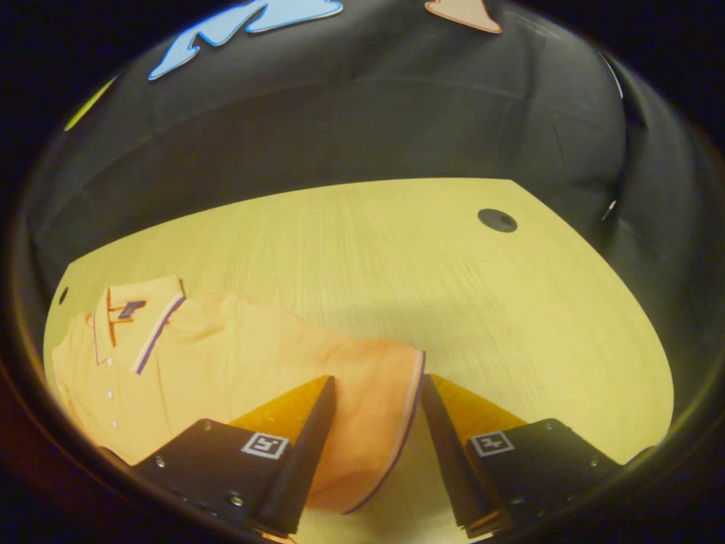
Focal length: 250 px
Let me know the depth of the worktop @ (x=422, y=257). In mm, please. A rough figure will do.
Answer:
214 mm
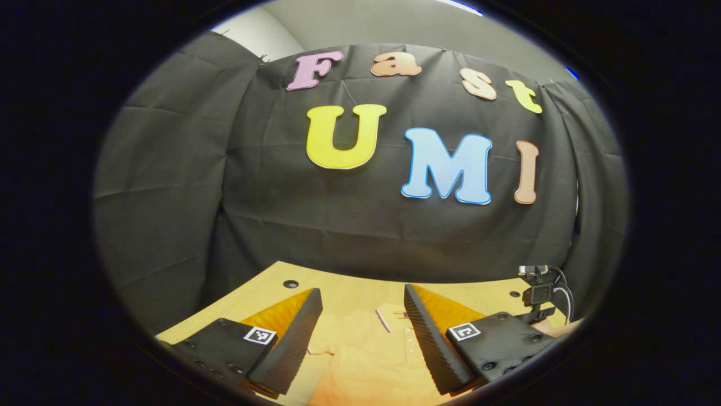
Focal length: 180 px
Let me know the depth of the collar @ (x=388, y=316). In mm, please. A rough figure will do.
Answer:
457 mm
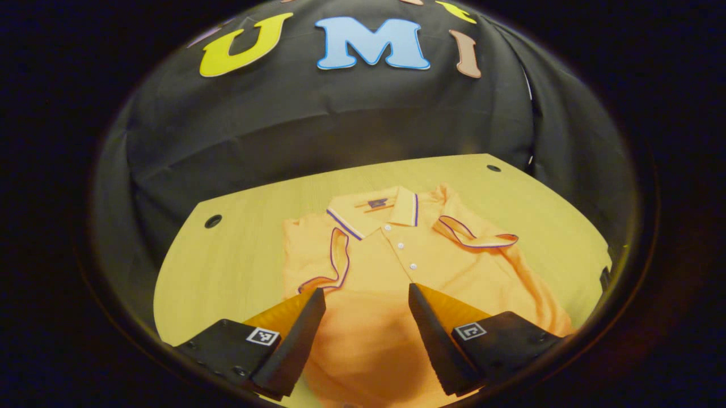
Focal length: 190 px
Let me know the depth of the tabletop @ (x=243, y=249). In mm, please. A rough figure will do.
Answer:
286 mm
